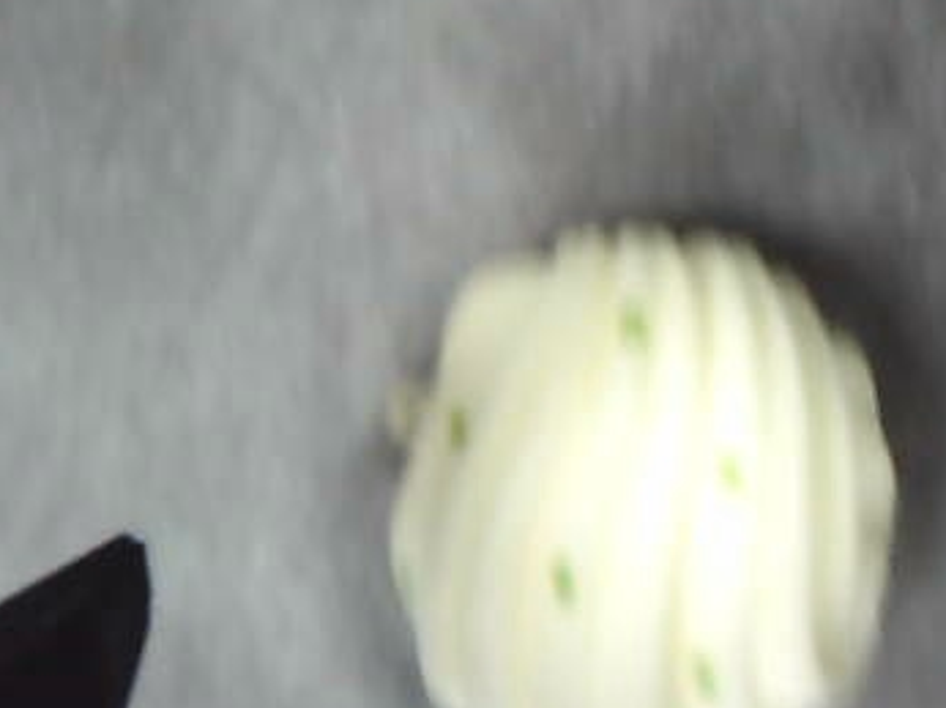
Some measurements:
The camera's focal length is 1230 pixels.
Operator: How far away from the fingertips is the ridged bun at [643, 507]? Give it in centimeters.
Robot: Looks like 1.6 cm.
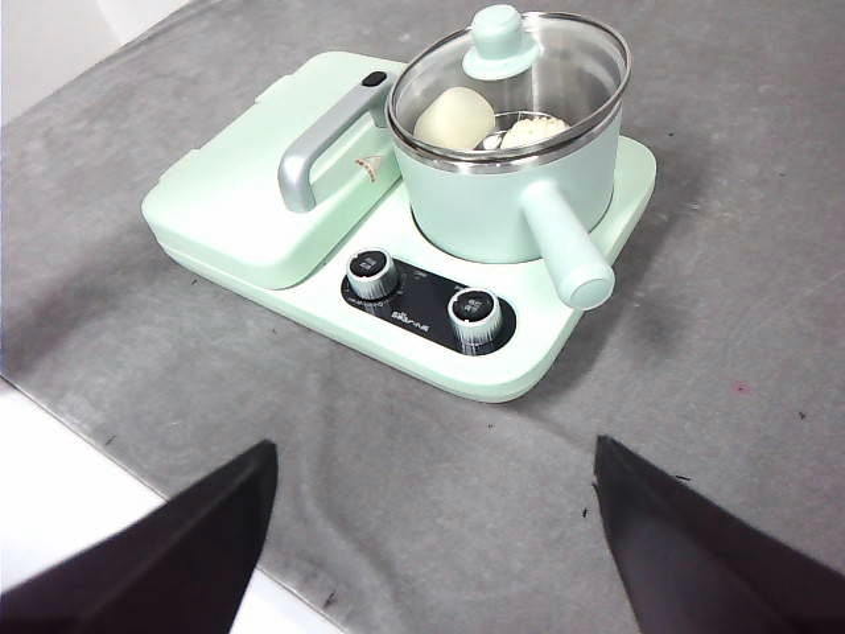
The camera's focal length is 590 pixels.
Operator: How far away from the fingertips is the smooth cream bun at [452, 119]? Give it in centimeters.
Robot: Looks like 34.1 cm.
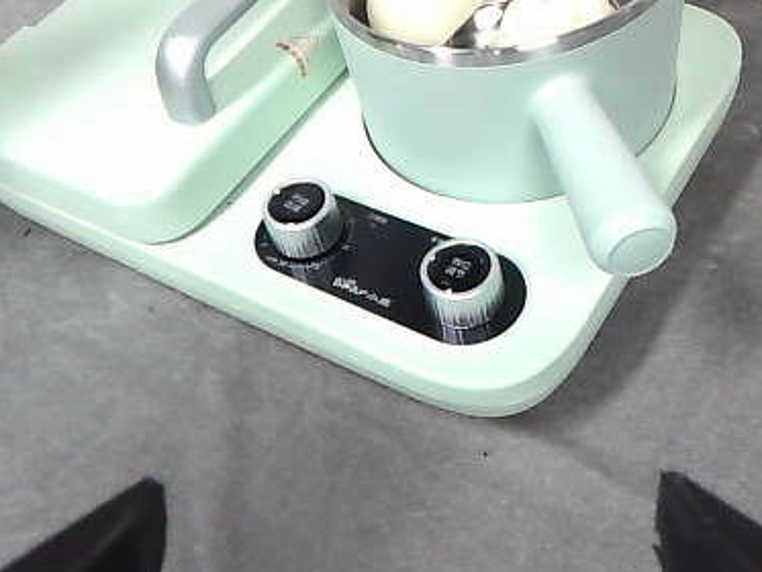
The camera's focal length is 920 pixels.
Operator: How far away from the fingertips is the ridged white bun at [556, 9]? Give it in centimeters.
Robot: Looks like 31.7 cm.
